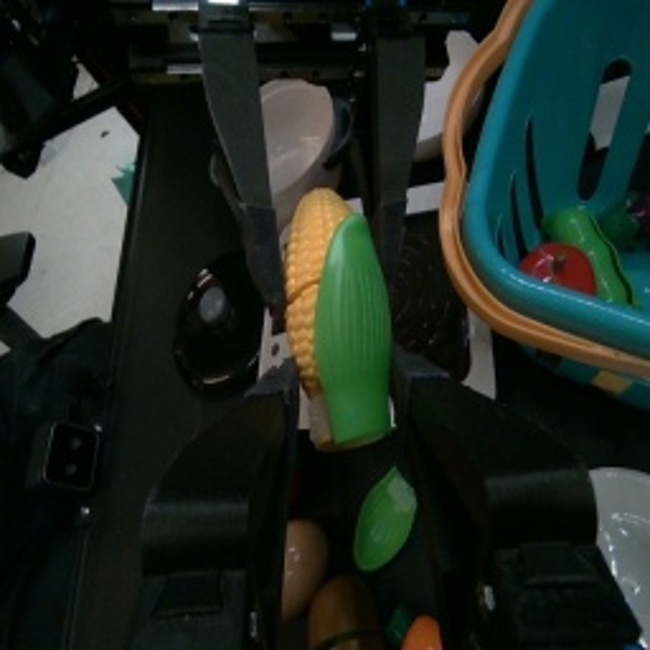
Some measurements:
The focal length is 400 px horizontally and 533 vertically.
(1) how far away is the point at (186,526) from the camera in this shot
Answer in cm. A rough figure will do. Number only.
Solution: 7
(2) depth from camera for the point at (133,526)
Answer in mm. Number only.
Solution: 371
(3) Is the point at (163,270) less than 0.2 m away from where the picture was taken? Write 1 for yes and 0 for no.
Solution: 0
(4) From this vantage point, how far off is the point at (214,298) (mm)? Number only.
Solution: 398
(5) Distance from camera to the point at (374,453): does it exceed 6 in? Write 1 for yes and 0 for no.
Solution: 1
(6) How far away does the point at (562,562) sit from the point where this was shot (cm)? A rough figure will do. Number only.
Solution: 7
